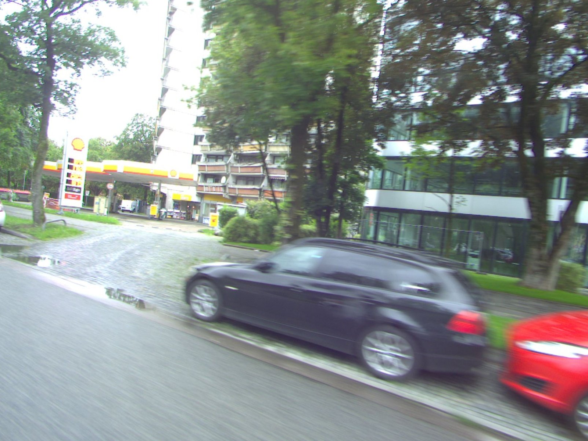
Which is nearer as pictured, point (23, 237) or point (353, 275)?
point (353, 275)

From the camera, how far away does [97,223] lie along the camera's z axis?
65.3 ft

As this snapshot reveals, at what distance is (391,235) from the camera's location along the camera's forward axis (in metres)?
29.4

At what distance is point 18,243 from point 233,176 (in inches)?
1534

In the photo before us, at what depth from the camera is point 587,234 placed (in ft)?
64.7

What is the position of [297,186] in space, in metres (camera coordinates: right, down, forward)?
(0.06, -0.72, 8.15)

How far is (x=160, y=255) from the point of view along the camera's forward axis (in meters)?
10.9

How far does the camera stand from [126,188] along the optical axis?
62370mm

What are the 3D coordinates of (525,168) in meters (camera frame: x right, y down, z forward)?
(7.20, -1.56, 11.54)

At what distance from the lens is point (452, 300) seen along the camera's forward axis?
3840mm

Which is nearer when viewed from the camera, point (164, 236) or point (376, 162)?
point (164, 236)

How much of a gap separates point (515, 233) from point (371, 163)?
9.11 meters

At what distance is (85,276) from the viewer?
7374 mm

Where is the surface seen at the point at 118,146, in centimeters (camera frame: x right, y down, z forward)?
(-3018, -1214, 6175)

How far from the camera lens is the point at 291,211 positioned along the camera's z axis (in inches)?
323

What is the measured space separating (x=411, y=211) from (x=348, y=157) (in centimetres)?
1120

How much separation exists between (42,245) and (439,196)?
21.2 metres

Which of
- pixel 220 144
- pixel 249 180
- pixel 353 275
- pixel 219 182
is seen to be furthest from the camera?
pixel 219 182

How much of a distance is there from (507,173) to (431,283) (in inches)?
827

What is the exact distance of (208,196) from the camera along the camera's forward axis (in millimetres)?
52048

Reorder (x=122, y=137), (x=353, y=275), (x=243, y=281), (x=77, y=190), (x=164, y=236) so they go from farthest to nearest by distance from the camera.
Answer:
1. (x=122, y=137)
2. (x=77, y=190)
3. (x=164, y=236)
4. (x=353, y=275)
5. (x=243, y=281)

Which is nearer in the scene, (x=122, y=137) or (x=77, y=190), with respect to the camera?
(x=77, y=190)

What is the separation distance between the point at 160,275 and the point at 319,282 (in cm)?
516
